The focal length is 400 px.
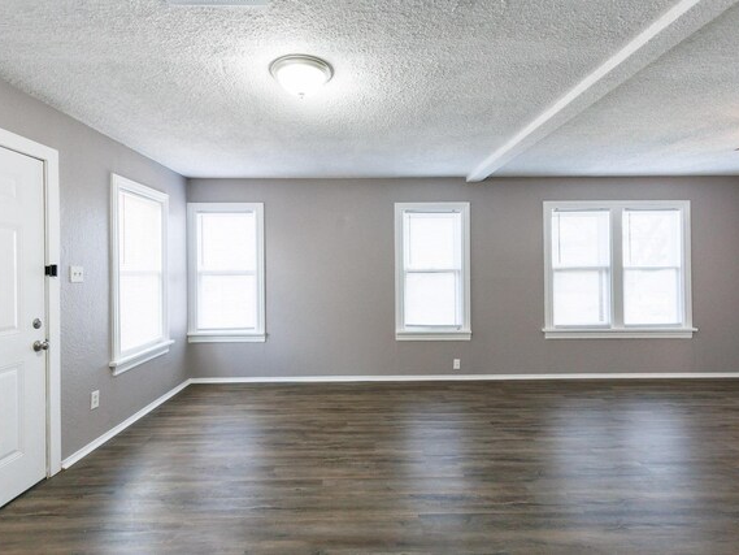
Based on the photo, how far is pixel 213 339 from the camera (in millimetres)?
4671

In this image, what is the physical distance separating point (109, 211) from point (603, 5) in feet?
11.4

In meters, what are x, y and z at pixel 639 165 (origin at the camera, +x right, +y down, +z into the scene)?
(2.90, -1.20, 4.35)

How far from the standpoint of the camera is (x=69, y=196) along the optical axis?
2724mm

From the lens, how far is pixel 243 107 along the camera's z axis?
2639 mm

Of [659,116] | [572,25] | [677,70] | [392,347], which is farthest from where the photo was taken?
[392,347]

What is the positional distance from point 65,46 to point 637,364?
234 inches

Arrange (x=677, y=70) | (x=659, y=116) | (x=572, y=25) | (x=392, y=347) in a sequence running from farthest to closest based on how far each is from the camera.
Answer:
(x=392, y=347) > (x=659, y=116) > (x=677, y=70) > (x=572, y=25)

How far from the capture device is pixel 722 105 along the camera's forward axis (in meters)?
2.78

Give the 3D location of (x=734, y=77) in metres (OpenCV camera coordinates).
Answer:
(2.12, -1.16, 2.37)

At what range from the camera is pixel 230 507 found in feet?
7.30

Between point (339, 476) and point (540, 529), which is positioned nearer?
point (540, 529)

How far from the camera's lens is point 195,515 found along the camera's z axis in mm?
2151

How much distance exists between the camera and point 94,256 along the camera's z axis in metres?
2.98

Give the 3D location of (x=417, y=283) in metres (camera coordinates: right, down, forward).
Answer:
(0.58, 0.08, 4.81)

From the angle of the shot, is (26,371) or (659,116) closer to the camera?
(26,371)

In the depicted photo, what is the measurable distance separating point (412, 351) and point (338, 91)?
3190mm

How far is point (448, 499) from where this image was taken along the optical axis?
2315 mm

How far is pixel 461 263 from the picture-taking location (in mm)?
4788

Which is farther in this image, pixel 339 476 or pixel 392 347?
pixel 392 347

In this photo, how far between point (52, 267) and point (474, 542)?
296 centimetres

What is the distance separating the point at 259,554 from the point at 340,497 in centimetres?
59

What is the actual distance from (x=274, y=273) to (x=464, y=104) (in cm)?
293
